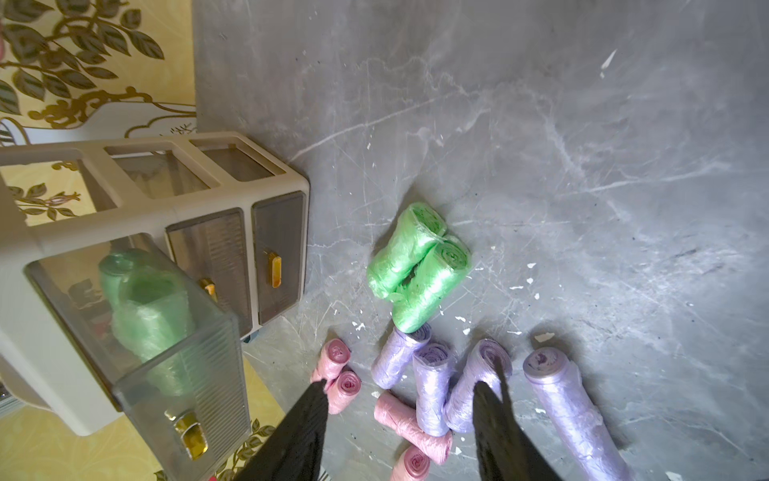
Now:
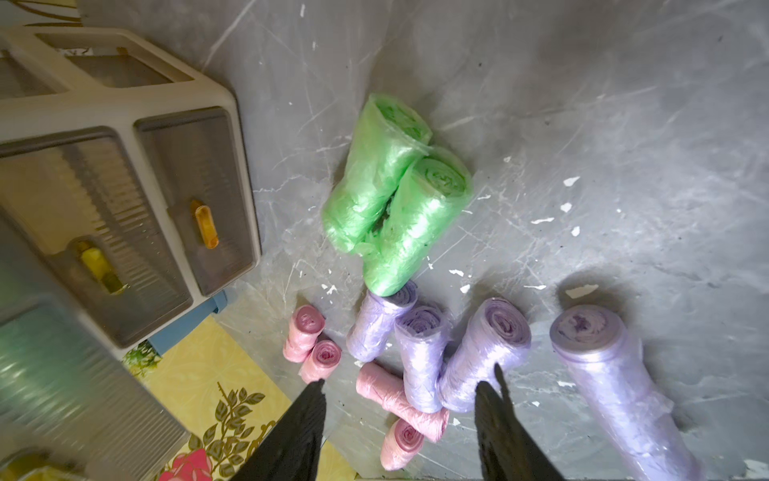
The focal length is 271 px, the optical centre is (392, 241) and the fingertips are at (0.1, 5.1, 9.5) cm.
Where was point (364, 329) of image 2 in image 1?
[388, 359]
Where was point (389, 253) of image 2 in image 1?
[414, 302]
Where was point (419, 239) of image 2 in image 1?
[435, 294]
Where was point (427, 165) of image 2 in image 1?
[442, 247]
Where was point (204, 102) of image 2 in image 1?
[292, 188]
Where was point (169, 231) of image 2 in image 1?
[252, 274]
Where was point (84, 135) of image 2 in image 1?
[225, 213]
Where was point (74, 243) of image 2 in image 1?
[201, 280]
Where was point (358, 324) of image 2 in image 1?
[382, 355]
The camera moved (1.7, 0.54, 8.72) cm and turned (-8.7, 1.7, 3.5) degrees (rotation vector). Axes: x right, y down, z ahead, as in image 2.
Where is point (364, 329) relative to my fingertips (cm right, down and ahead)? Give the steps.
Match in image 1: (388, 359)
Lens distortion: small
Corrected for the turn = (388, 359) rotated by (8.7, -1.7, -3.5) degrees = (386, 313)
Disparity in x = 386 - 364 = 22 px
Pixels from centre = 386 - 392 = -6 px
Depth = (focal length × move right - pixels from centre × move ahead) / disparity = (271 × 1.7 - (-6) × 8.72) / 22 = (460.7 - (-52.32)) / 22 = 513.02 / 22 = 23.3 cm
Right of the camera ≈ -2.4 cm
Down from the camera ≈ 7.1 cm
From the fingertips = (right, down, depth) - fingertips = (-2.4, 7.1, 23.3) - (0.1, 5.1, 9.5) = (-2.5, 2.0, 13.8) cm
Between the fingers? no
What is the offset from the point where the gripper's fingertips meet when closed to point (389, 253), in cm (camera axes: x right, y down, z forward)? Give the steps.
Match in image 1: (414, 302)
Lens distortion: small
Corrected for the turn = (414, 302) rotated by (8.7, -1.7, -3.5) degrees = (408, 259)
Disparity in x = 408 - 389 = 19 px
Pixels from centre = 408 - 392 = 16 px
Depth = (focal length × move right - pixels from centre × move ahead) / disparity = (271 × 1.7 - 16 × 8.72) / 19 = (460.7 - 139.52) / 19 = 321.18 / 19 = 16.9 cm
Right of the camera = (x - centre x) × depth / focal length = (389 - 392) × 16.9 / 271 = -0.2 cm
Down from the camera = (y - centre y) × depth / focal length = (253 - 241) × 16.9 / 271 = 0.7 cm
From the fingertips = (right, down, depth) - fingertips = (-0.2, 0.7, 16.9) - (0.1, 5.1, 9.5) = (-0.3, -4.4, 7.4) cm
Between the fingers? no
